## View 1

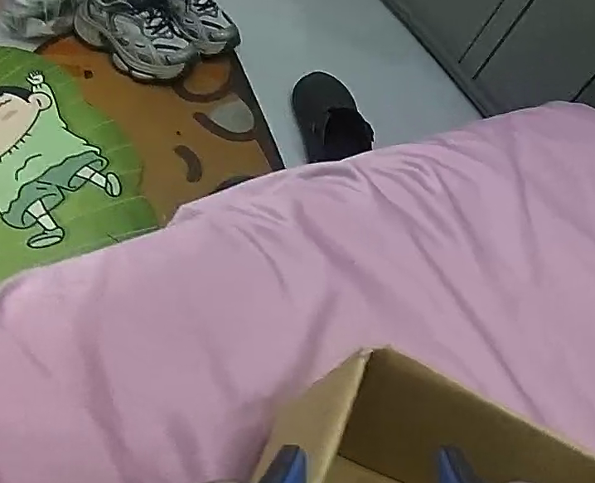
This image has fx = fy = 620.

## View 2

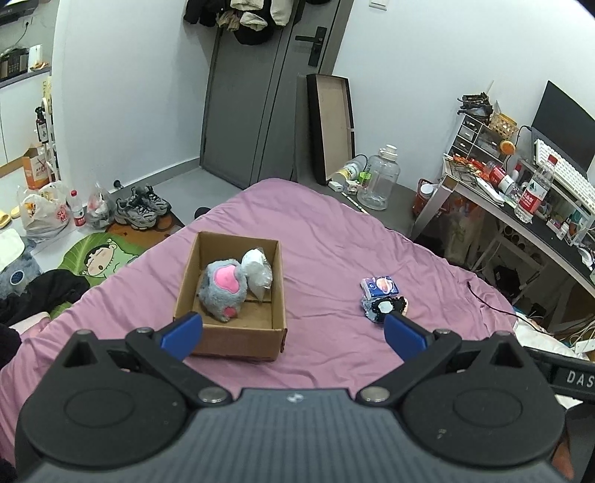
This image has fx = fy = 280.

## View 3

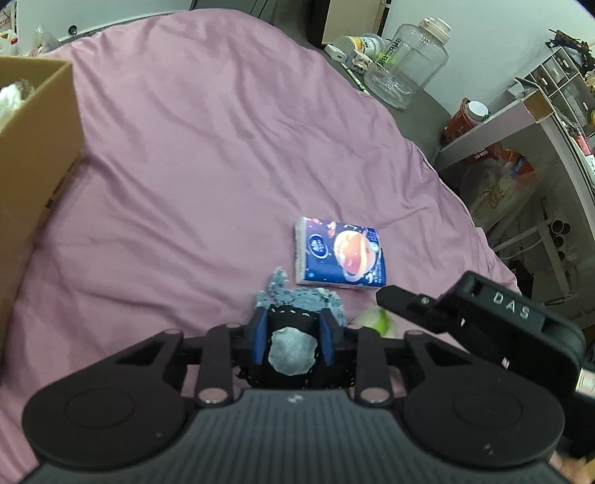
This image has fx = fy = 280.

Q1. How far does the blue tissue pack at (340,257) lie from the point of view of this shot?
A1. about 209 mm

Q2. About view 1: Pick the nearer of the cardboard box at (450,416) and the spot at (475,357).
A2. the cardboard box at (450,416)

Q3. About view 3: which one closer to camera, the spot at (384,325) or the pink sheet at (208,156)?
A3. the spot at (384,325)

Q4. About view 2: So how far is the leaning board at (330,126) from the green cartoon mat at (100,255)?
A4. about 1155 mm

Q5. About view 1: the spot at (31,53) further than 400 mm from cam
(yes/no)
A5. yes

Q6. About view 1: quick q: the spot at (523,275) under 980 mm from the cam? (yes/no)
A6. yes

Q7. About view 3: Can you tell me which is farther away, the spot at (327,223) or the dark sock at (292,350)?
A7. the spot at (327,223)

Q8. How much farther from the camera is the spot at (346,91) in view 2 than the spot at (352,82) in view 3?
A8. 635 mm

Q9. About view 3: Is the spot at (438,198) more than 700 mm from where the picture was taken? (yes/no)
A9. no

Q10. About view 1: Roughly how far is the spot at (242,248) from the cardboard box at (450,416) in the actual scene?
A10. about 156 mm

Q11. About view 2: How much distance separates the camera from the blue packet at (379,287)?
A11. about 576 mm

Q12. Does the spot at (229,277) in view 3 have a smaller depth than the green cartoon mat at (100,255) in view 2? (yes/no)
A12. yes

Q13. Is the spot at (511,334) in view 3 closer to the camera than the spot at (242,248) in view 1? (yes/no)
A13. yes

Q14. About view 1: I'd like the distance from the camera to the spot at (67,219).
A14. about 850 mm

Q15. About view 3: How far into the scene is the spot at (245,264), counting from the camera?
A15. about 196 mm

